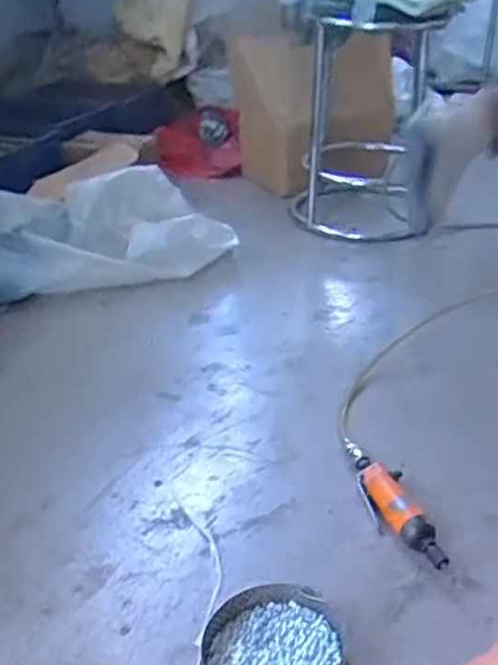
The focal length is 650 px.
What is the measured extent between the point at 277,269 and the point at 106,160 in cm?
69.5

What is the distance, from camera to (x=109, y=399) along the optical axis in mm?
1027

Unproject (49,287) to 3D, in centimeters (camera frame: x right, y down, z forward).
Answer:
(-37.6, -7.9, 131.7)

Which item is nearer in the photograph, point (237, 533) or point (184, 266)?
point (237, 533)

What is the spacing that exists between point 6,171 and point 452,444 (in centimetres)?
162.0

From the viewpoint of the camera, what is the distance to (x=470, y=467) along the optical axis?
32.89 inches

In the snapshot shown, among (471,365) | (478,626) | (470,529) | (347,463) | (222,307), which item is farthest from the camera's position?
(222,307)

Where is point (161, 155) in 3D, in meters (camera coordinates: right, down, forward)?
(-0.247, -0.504, 2.030)

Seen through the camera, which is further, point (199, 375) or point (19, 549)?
point (199, 375)

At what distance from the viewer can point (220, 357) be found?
1123 mm

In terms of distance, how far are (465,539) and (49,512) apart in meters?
0.515

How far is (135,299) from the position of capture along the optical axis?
4.327 ft

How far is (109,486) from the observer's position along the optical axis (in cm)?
86.0

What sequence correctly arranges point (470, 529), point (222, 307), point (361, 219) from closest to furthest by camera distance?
point (470, 529) → point (222, 307) → point (361, 219)

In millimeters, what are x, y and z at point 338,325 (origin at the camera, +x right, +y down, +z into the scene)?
(168, -13, 1213)

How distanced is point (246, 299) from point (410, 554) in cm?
72.0

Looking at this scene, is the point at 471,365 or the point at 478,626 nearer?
the point at 478,626

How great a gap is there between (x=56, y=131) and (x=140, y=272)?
0.807 m

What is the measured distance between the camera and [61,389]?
1.067 m

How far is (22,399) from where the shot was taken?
1.049 meters

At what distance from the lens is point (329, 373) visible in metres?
1.070

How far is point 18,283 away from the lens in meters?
1.305

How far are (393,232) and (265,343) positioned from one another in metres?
0.557
